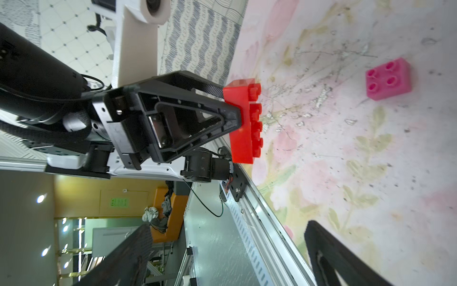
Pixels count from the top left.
Prompt: In the end effector's frame, what displacement reaches the pink lego brick at <388, 79>?
Response: Right 0.172 metres, up 0.066 metres, forward 0.119 metres

